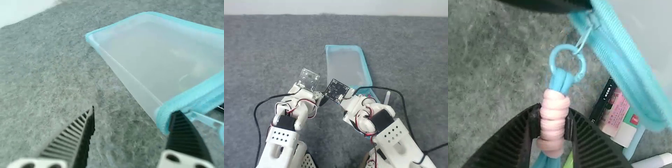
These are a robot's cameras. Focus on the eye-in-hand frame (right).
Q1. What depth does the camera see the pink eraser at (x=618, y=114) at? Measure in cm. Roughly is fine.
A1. About 21 cm.

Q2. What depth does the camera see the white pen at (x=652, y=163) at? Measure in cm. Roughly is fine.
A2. About 22 cm.

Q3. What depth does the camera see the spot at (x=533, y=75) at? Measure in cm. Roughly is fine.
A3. About 21 cm.

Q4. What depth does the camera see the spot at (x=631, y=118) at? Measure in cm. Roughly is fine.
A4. About 21 cm.

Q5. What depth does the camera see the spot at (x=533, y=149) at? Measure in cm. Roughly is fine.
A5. About 21 cm.

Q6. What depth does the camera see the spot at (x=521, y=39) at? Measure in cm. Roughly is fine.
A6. About 21 cm.

